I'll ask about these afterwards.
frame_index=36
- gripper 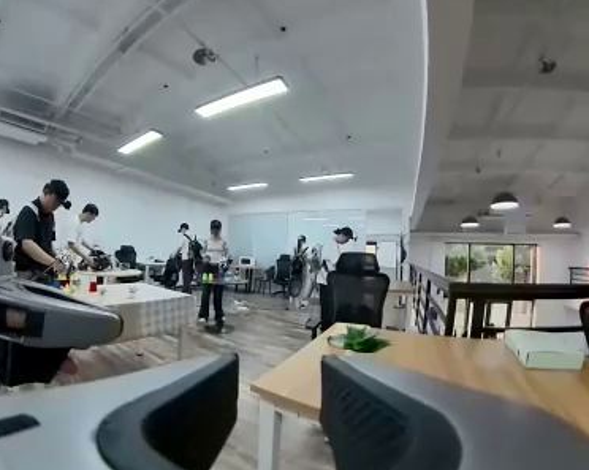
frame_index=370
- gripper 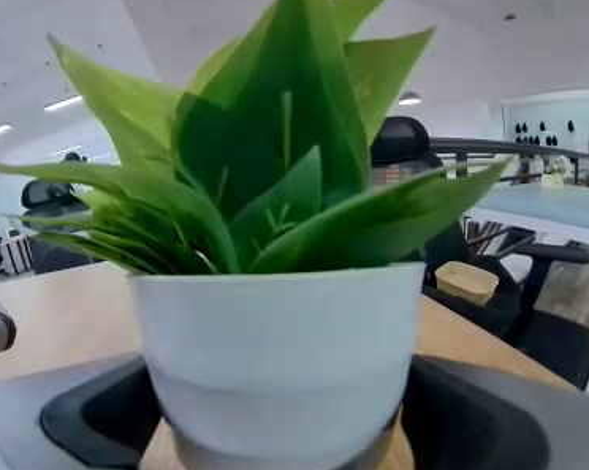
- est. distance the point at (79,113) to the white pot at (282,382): 6.19 meters
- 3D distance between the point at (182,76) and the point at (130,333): 3.03 meters
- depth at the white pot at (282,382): 0.04 meters
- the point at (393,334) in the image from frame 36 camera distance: 1.05 meters
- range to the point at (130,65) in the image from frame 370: 3.30 meters
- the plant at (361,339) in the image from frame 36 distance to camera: 0.65 meters
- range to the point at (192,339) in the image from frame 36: 2.64 meters
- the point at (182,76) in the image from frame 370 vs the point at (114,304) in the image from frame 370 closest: the point at (114,304) in the image from frame 370
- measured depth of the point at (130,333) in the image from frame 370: 0.24 meters
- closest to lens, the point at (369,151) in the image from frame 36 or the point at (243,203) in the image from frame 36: the point at (369,151) in the image from frame 36
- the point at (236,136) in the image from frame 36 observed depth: 4.85 meters
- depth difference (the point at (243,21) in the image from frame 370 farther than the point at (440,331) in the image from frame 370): 2.74 meters
